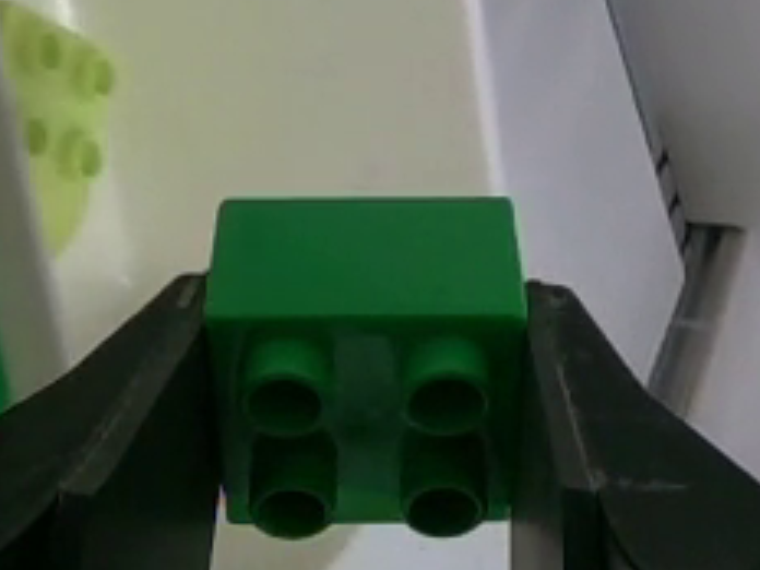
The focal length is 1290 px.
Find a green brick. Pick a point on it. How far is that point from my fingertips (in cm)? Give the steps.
Where the fingertips would meet: at (344, 313), depth ≈ 14.9 cm
Green brick: at (365, 319), depth ≈ 12.4 cm
Forward = object depth - fingertip depth = 12.4 - 14.9 = -2.5 cm
Right of the fingertips ≈ 0.3 cm
Down from the fingertips ≈ -0.2 cm
Total distance = sqrt(forward^2 + right^2 + down^2) = sqrt((-2.5)^2 + 0.3^2 + (-0.2)^2) = 2.5 cm
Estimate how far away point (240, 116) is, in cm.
26.5
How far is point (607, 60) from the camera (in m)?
0.537
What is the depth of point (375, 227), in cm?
13.4
